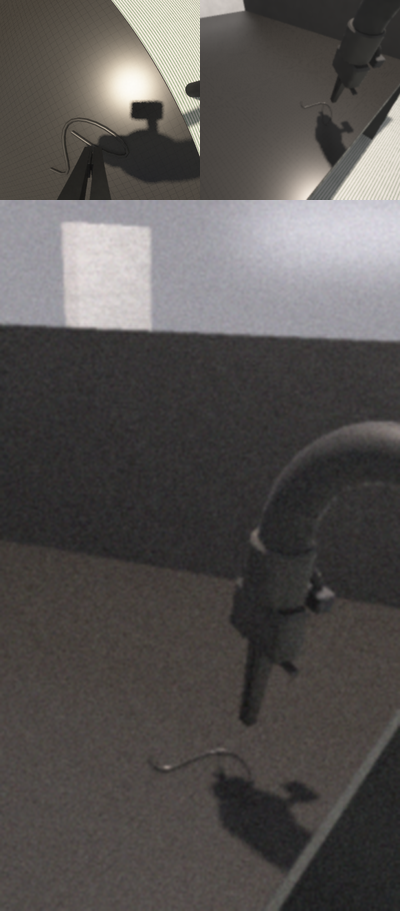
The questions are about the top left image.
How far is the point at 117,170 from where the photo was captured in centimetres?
22.5

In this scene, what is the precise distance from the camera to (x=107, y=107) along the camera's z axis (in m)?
0.226

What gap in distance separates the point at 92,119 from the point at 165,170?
0.461 feet

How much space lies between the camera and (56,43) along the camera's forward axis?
0.245 m

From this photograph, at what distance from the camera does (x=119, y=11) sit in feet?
0.718

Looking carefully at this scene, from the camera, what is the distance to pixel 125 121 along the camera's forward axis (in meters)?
0.220

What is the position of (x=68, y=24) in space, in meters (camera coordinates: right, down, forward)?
(-0.055, -0.130, 0.240)

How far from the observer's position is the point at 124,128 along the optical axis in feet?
0.725

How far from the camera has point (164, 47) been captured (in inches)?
34.49

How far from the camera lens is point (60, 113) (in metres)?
0.245

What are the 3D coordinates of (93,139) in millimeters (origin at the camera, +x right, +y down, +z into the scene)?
(-11, 61, 233)

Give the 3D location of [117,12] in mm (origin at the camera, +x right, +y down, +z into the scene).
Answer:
(27, -139, 219)

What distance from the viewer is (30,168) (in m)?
0.266
